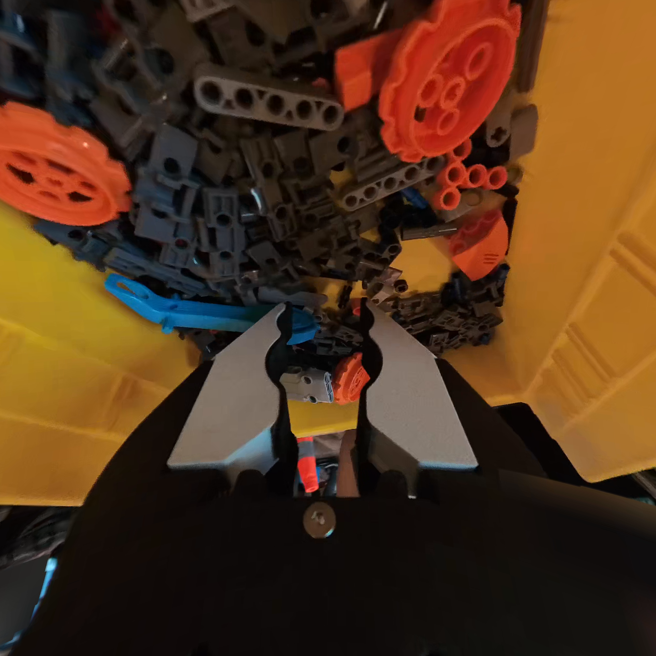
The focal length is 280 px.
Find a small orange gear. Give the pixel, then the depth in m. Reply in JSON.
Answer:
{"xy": [349, 380], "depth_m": 0.183}

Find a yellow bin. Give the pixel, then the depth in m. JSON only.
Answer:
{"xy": [582, 248], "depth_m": 0.093}

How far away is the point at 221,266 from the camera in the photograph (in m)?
0.117

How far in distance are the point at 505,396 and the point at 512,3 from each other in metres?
0.191

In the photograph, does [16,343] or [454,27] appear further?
[16,343]

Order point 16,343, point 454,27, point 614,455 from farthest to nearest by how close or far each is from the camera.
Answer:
point 614,455 → point 16,343 → point 454,27

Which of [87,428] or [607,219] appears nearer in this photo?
[607,219]

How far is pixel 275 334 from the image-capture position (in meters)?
0.106

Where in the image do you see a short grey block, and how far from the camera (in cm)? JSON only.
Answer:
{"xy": [309, 385], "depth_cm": 17.1}

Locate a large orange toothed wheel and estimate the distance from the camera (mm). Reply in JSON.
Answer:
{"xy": [447, 81], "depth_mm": 73}

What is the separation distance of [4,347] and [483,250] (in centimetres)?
19.0

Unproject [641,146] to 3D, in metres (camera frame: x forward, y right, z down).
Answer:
(0.065, 0.074, -0.043)

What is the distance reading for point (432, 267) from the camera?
0.497ft

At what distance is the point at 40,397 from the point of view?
3.98 inches

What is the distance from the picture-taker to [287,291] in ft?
0.475

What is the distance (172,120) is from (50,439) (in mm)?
119

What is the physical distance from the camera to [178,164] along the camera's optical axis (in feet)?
0.294

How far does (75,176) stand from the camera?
84mm

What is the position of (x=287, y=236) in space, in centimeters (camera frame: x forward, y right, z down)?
(11.6, -1.7, -3.8)

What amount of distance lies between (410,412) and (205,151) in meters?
0.102

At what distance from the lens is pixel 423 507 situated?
52 mm
